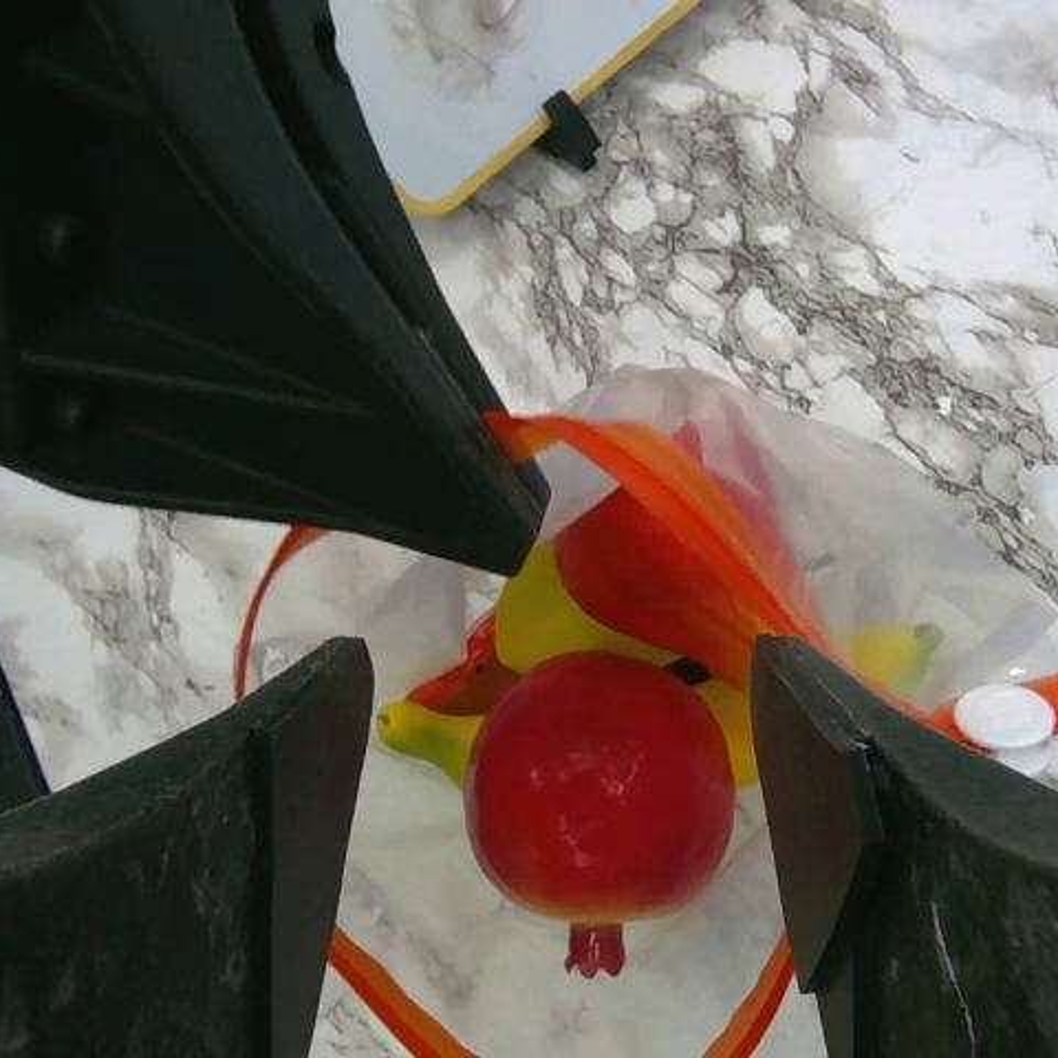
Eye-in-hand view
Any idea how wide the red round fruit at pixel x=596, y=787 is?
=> roughly 7.0 centimetres
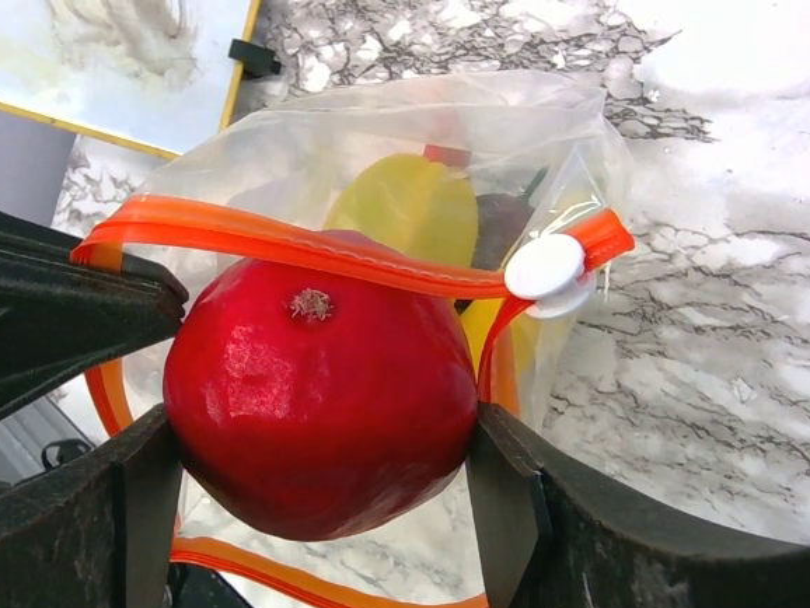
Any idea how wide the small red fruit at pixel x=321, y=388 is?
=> roughly 6.4 centimetres
